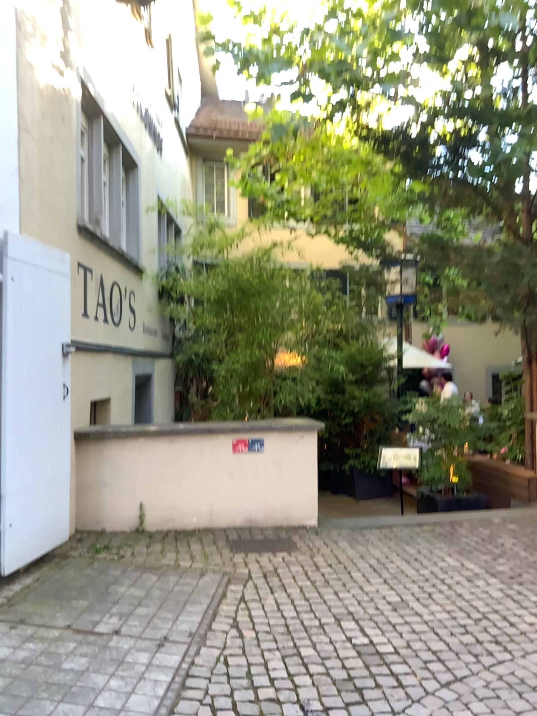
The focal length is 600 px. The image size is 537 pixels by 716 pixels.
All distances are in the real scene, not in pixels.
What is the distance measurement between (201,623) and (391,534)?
223 centimetres

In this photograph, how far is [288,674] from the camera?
273 centimetres

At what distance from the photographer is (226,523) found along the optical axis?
16.2 feet

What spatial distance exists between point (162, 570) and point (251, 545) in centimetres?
84

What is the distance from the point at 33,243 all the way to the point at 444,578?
3.50m

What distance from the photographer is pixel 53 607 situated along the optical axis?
3.33 meters

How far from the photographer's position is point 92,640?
2982 mm

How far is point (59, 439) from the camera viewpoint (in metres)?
4.01

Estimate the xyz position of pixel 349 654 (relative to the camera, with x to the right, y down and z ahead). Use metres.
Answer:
(0.41, 1.51, 2.97)

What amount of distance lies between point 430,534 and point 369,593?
4.38 feet

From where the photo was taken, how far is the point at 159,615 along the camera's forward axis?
3285mm

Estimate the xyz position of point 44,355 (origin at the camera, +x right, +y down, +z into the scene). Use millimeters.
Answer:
(-1426, 32, 3830)

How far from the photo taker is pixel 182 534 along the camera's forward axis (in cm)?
473

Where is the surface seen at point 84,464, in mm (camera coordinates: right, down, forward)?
(-1352, 841, 4406)

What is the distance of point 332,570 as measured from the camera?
4.19 m

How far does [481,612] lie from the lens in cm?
355
